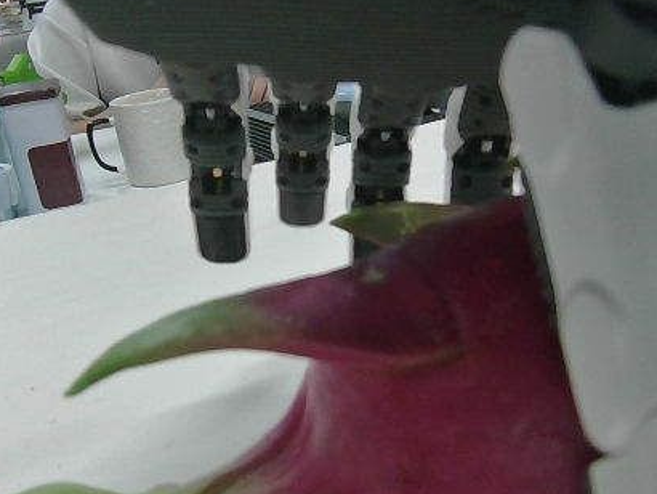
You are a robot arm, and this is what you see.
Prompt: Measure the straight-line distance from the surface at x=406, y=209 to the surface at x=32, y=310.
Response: 26.5 centimeters

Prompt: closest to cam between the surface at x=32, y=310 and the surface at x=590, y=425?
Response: the surface at x=590, y=425

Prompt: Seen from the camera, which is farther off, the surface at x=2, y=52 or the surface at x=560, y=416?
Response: the surface at x=2, y=52

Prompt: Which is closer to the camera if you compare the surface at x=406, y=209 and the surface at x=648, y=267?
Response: the surface at x=648, y=267

